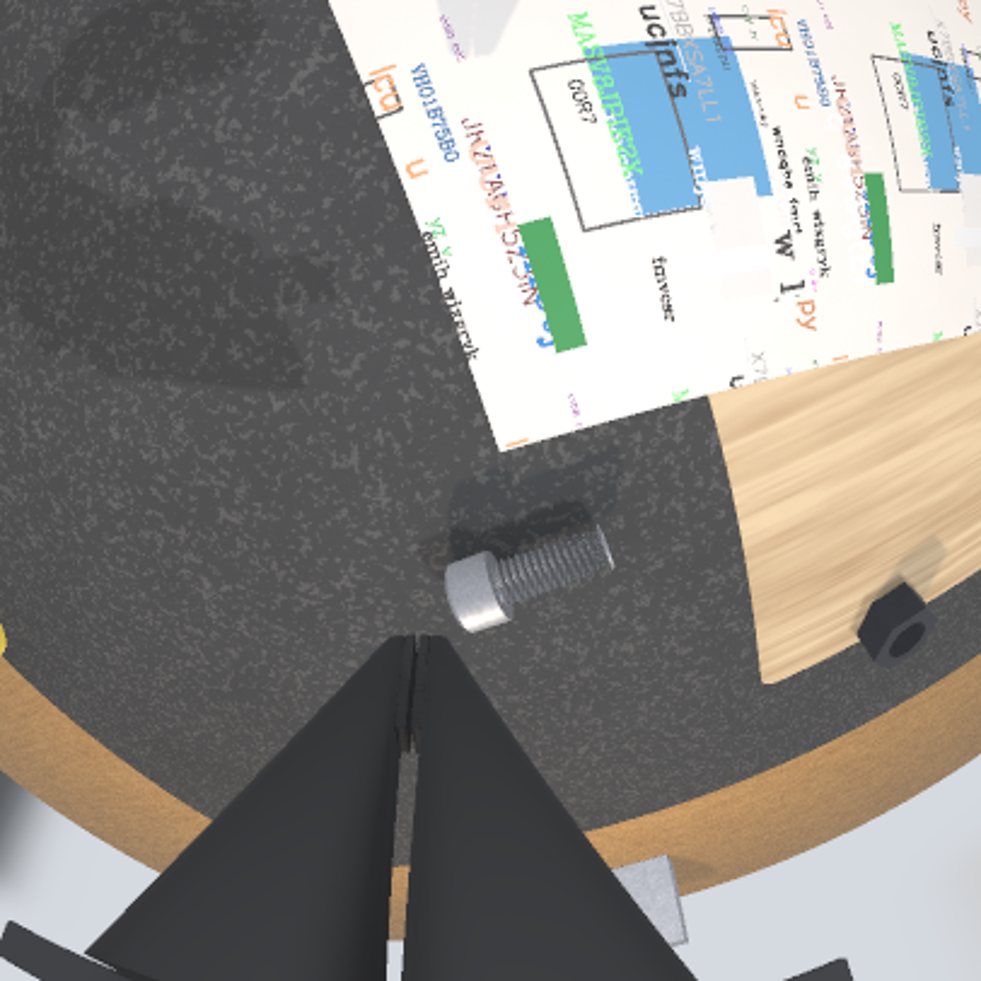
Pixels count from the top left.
Say how far the tool tip is from the nut seen at (x=890, y=622). In cm, please. Digits only.
23.2
Looking at this frame, should the TCP go left to align with point (x=300, y=643)? Yes or no?
yes
Tool tip moves 10 cm along its heading. Still short of the sheet of paper seen at (x=711, y=160) afterwards? Yes or no?
no
how far do I still have to push forward to be even with the bolt seen at (x=518, y=578)
In cm, please. Digits only.
6.5
sideways move needed to align with the sheet of paper seen at (x=711, y=160)? In cm, please.
right: 7.6
Tell me how to nudge the arm so it's aiming right at point (x=22, y=281). In cm, please.
left: 14.4, up: 8.1
Find the left/right offset of the bolt seen at (x=518, y=578) relative to the tips of the gripper. In cm, please.
right: 2.5
to reach point (x=279, y=6) the gripper should move how much each direction in its frame
In cm, please.
left: 4.1, up: 14.5, forward: 7.1
